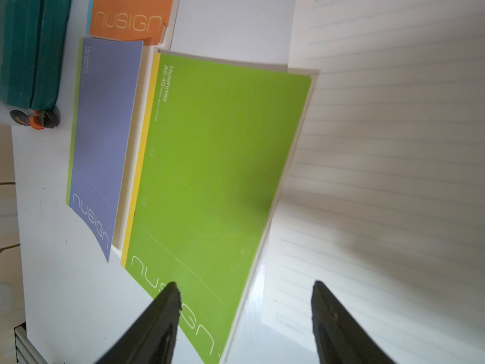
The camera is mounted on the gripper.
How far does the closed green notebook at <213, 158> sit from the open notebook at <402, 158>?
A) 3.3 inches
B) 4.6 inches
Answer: B) 4.6 inches
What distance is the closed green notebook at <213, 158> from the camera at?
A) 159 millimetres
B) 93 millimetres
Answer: A) 159 millimetres
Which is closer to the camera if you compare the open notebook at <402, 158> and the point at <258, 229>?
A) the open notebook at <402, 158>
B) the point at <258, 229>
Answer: A) the open notebook at <402, 158>
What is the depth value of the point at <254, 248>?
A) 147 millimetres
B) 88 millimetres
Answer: A) 147 millimetres
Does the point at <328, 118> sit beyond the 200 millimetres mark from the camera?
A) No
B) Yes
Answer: A) No
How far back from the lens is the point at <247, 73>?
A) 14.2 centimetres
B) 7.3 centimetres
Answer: A) 14.2 centimetres
